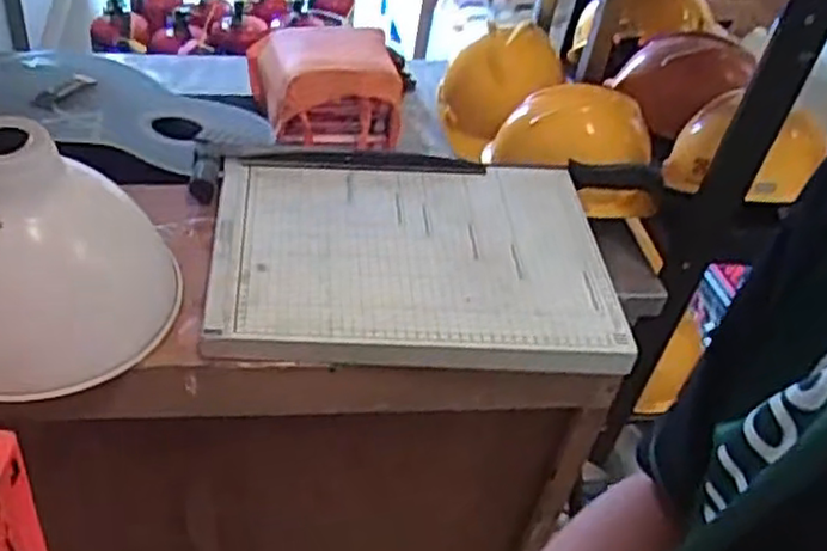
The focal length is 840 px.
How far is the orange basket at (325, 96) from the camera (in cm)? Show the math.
Endpoints: (250, 86), (403, 86)
Actual size ~ 25.2 cm
Size in pixels = 403 - 250 = 153 px
Depth = focal length * actual size / size in pixels = 840 * 25.2 / 153 = 138.4 cm
